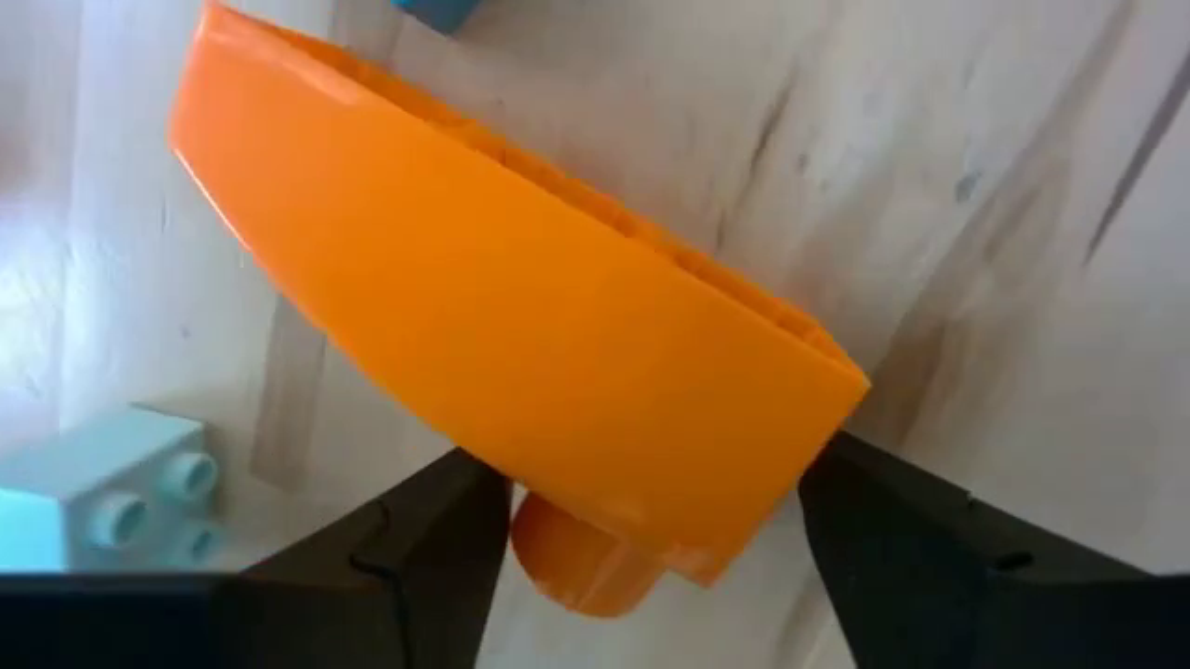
(1) Suppose you list the objects from nearest to farthest relative to the camera. Is the orange block at (646, 389) listed later than the blue block at (105, 489)?
Solution: no
(2) Which direction, left or right from the camera's perspective, does the orange block at (646, 389) travel if someone pushes it directly away from the blue block at (105, 489)?
Solution: right
(3) Would it be accurate to say the blue block at (105, 489) is farther from the camera than the orange block at (646, 389)?
Solution: yes
